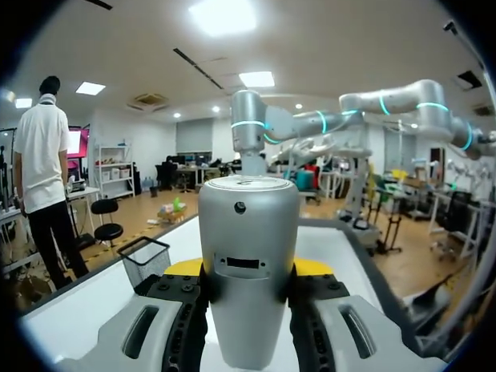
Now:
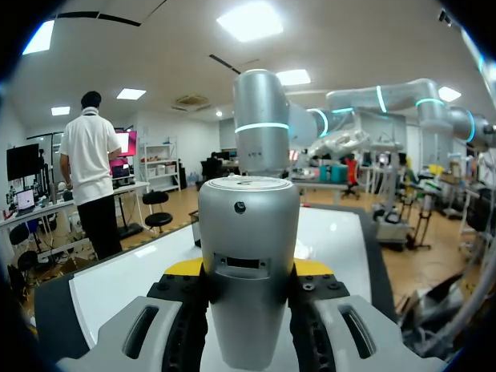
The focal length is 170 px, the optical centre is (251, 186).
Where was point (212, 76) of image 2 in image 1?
[174, 73]
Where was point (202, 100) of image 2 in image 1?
[161, 100]
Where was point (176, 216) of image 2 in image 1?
[127, 227]
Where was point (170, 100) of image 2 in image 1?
[128, 98]
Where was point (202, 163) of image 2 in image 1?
[157, 167]
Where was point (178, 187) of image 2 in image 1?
[132, 192]
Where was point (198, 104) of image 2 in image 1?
[156, 104]
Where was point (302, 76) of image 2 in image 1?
[266, 78]
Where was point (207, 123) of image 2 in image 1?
[164, 124]
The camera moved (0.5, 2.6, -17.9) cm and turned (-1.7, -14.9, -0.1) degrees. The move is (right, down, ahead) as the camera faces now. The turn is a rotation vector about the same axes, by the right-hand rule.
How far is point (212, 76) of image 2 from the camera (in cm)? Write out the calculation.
In image 1: (174, 73)
Lens distortion: too large to triangulate
Depth ≈ 274.4 cm
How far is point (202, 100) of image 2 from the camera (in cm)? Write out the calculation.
In image 1: (161, 100)
Lens distortion: too large to triangulate
Depth ≈ 399.1 cm
